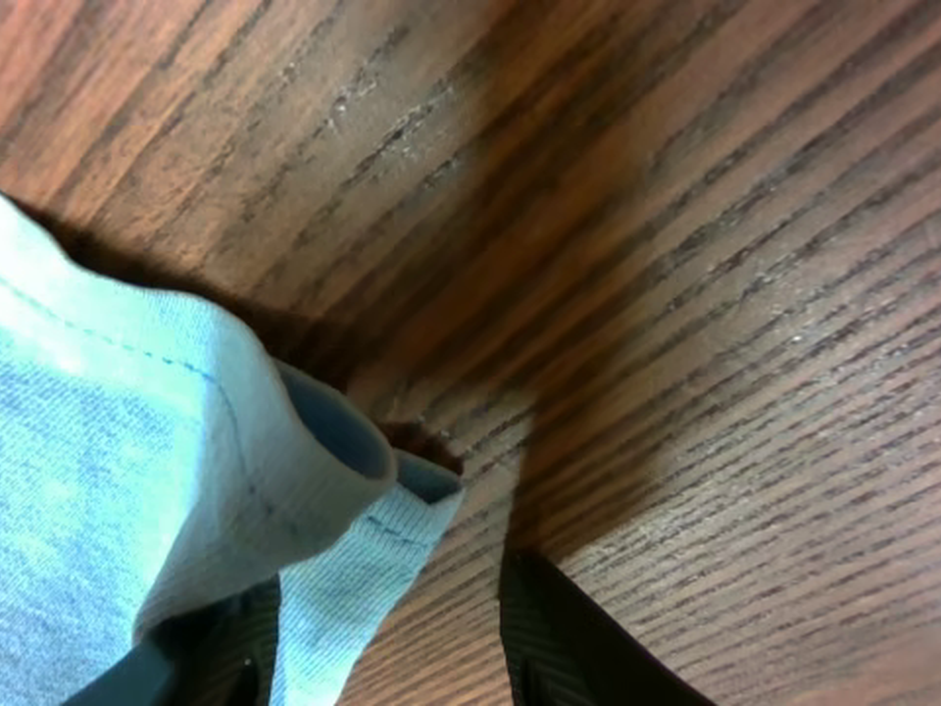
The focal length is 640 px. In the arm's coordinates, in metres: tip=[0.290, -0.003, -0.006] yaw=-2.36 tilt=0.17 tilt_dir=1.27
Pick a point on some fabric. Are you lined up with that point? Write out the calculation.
Fabric: at (55, 459)
Spot straight below the gripper: (389, 573)
Error right in the image ~ -0.049 m
Error up in the image ~ 0.017 m
Image right, in the arm's axes = (cos(yaw), sin(yaw)) = (cos(-2.36), sin(-2.36)) = (-0.710, -0.704)
Image up, in the arm's axes = (-sin(yaw), cos(yaw)) = (0.704, -0.710)
Move = error right * image right + error up * image up = -0.049 * (-0.710, -0.704) + 0.017 * (0.704, -0.710) = (0.047, 0.022) m
New position = tip + move = (0.290, -0.003) + (0.047, 0.022) = (0.337, 0.019) m
Length of the move = sqrt(0.047**2 + 0.022**2) = 0.052 m
Lined up (within 0.02 m)? 0.052 >= 0.02, so no
